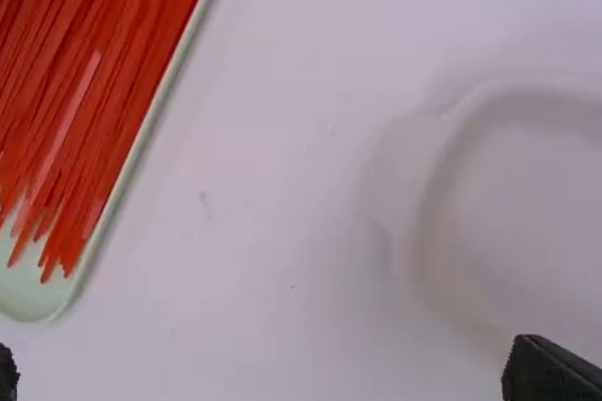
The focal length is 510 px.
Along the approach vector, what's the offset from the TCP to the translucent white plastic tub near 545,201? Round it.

0.17 meters

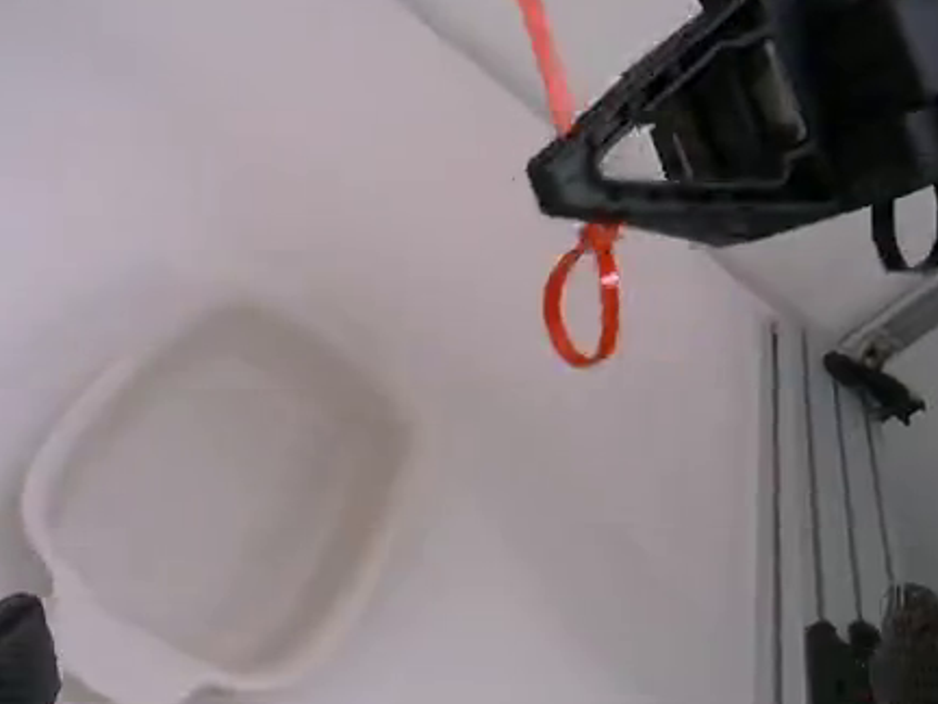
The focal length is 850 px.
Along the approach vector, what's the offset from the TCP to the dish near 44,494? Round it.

0.19 meters

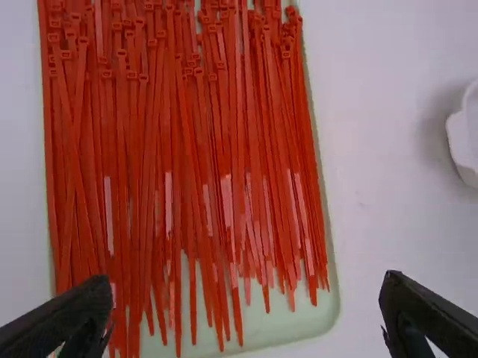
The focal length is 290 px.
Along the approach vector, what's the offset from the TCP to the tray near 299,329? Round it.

0.13 meters

